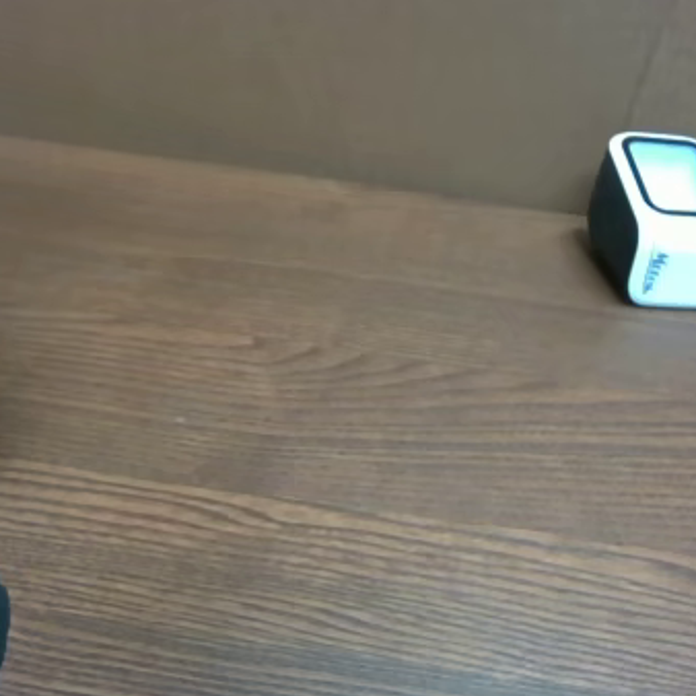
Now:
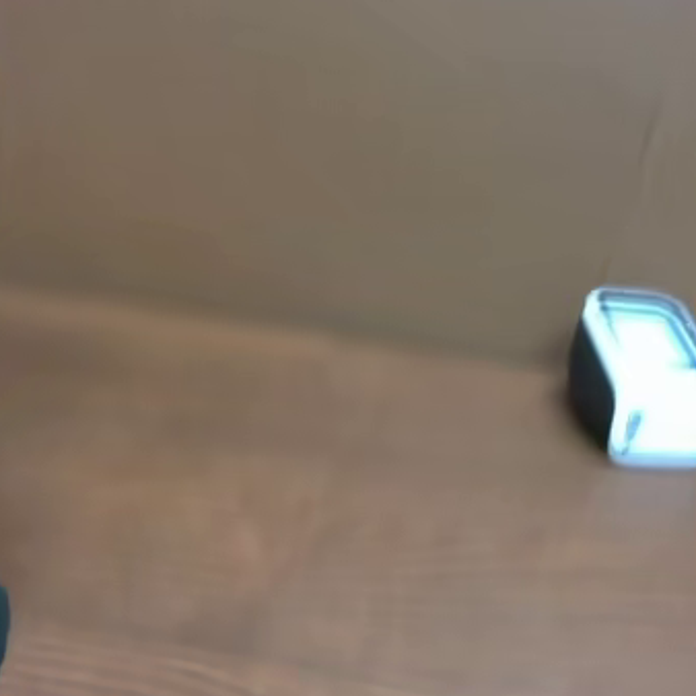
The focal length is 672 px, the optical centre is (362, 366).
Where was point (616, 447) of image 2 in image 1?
[636, 288]
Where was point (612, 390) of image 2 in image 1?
[634, 235]
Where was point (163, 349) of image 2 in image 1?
[165, 194]
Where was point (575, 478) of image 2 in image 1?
[592, 318]
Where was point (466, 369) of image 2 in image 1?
[481, 213]
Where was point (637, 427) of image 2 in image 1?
[658, 269]
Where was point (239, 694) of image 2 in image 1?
[256, 518]
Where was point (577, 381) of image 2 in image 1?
[597, 227]
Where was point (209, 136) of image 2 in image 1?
out of view
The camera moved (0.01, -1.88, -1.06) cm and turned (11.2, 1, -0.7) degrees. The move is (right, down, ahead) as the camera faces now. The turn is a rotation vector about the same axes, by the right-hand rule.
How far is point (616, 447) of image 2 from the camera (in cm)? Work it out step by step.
Same point in image 1: (636, 288)
Lens distortion: small
Corrected for the turn = (636, 288) rotated by (-11.2, -1, 0.7) degrees = (622, 423)
Disparity in y = 423 - 447 = -24 px
Pixels from centre = 423 - 366 = 57 px
Depth = (focal length × move down - pixels from centre × move ahead) / disparity = (672 × (-1.88) - 57 × (-1.06)) / (-24) = (-1263.36 - (-60.42)) / (-24) = -1202.94 / (-24) = 50.1 cm
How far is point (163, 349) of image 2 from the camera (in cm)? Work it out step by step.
Same point in image 1: (165, 194)
Lens distortion: small
Corrected for the turn = (165, 194) rotated by (-11.2, -1, 0.7) degrees = (160, 326)
Disparity in y = 326 - 349 = -23 px
Pixels from centre = 326 - 366 = -40 px
Depth = (focal length × move down - pixels from centre × move ahead) / disparity = (672 × (-1.88) - (-40) × (-1.06)) / (-23) = (-1263.36 - 42.4) / (-23) = -1305.76 / (-23) = 56.8 cm
